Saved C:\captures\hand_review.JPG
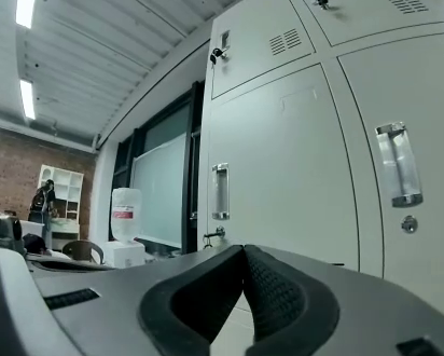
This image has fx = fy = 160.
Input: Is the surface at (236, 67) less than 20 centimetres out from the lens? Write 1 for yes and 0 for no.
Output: 0
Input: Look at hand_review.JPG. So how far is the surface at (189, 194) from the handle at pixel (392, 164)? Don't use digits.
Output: one hundred forty-five centimetres
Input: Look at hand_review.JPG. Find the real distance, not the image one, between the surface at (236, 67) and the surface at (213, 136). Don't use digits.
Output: eighteen centimetres
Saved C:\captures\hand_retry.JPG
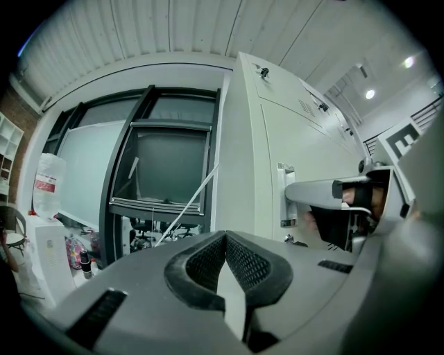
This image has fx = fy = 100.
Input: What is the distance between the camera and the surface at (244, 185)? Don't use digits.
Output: nineteen centimetres
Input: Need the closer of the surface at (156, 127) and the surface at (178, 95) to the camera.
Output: the surface at (156, 127)
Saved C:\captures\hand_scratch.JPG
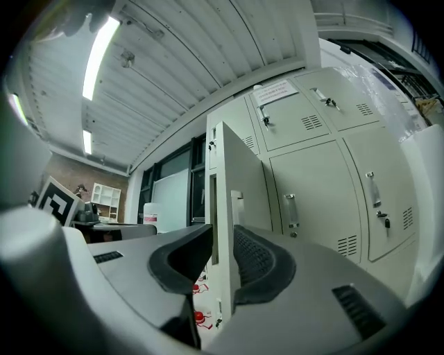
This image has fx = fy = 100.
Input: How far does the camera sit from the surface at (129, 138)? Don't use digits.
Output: two hundred fourteen centimetres
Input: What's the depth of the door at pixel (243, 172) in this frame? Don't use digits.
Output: twenty-two centimetres
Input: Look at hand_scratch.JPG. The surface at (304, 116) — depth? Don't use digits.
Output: thirty-three centimetres
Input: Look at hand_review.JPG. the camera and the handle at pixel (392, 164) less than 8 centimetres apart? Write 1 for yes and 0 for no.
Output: 0
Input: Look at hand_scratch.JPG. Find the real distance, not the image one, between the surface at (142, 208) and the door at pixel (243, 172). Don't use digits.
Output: three hundred ninety-one centimetres
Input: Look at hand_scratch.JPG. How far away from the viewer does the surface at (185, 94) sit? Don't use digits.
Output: one hundred thirty-nine centimetres
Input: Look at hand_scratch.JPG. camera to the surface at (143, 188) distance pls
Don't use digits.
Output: two hundred ninety-nine centimetres
